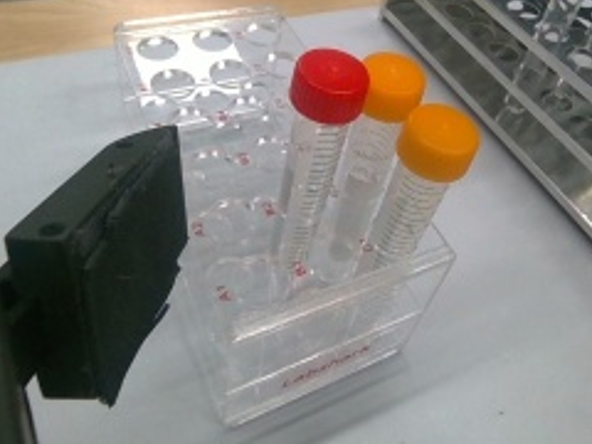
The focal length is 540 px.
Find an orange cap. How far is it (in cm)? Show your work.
Position in the image: (437, 141)
Opposite edges: (405, 127), (472, 160)
Size in pixels = √((472 - 405)² + (160 - 127)²) = 75 px
Real size ≈ 1.9 cm
Distance = focal length · real size / size in pixels = 540 · 1.9 / 75 = 13.7 cm
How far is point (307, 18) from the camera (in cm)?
39.7
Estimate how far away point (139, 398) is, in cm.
19.6
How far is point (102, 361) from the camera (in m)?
0.07
